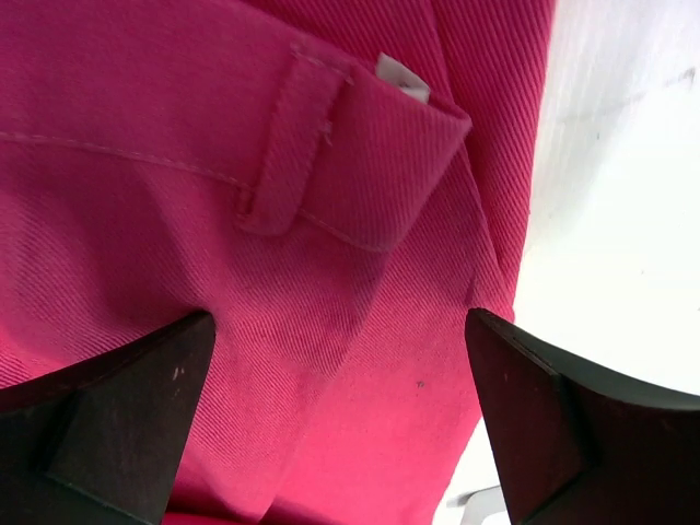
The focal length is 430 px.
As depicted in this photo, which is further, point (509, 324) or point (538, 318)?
point (538, 318)

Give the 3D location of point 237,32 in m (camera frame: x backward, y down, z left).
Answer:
(-0.090, -0.050, 0.025)

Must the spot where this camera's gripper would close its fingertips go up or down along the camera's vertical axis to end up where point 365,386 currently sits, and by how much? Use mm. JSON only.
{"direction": "down", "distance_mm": 34}

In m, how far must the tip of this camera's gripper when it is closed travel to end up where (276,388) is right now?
0.038

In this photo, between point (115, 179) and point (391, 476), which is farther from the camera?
point (391, 476)

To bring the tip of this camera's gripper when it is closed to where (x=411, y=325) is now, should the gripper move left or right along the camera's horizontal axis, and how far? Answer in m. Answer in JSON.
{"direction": "right", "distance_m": 0.028}

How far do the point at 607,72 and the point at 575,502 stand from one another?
0.362 feet

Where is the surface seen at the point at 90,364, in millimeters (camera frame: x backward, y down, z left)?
(-92, 21, 57)

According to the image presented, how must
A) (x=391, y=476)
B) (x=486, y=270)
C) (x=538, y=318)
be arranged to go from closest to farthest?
(x=486, y=270) < (x=538, y=318) < (x=391, y=476)

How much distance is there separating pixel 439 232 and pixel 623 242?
8.5cm

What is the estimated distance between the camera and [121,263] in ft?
0.401

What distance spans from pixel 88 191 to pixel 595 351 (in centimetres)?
23.4

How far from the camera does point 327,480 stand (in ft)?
0.760

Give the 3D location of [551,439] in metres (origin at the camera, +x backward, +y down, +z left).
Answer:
(-0.085, 0.034, -0.040)

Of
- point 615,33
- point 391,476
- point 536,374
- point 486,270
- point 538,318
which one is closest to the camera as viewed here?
point 536,374

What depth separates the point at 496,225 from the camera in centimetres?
13.9

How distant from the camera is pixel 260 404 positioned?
0.162m

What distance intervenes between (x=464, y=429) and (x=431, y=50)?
0.194m

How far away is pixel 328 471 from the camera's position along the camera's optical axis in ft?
0.739

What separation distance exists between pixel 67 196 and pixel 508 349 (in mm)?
118

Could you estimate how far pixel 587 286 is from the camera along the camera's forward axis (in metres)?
0.182

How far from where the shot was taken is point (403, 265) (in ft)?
0.471

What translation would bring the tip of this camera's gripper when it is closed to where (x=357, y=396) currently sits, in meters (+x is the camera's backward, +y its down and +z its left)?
(-0.036, 0.039, -0.008)

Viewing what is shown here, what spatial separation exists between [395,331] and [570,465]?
0.091 meters

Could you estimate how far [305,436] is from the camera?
0.193 metres

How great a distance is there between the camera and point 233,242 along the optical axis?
0.127 metres

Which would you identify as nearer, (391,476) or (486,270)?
(486,270)
